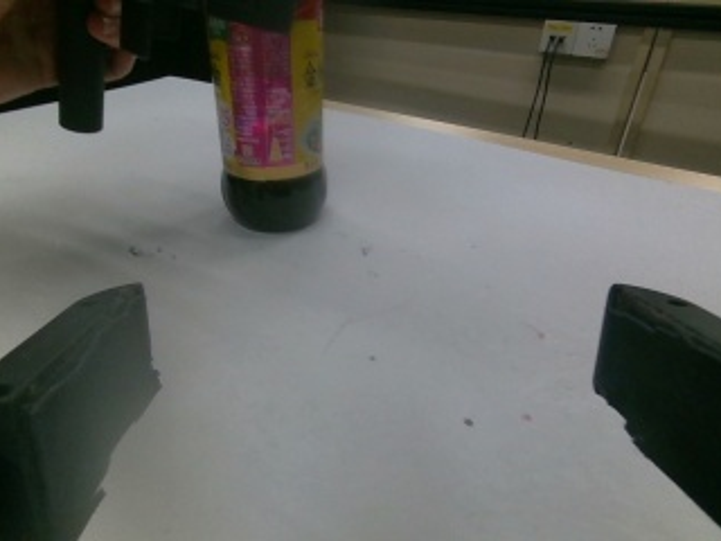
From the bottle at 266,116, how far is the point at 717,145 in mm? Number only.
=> 1437
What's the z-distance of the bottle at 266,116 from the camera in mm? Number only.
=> 251
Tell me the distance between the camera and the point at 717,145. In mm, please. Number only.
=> 1300
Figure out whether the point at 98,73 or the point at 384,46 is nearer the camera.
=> point at 98,73
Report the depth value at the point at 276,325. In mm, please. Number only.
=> 220
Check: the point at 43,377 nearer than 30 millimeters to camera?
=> no
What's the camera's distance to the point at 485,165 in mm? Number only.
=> 395
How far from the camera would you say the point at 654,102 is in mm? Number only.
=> 1320
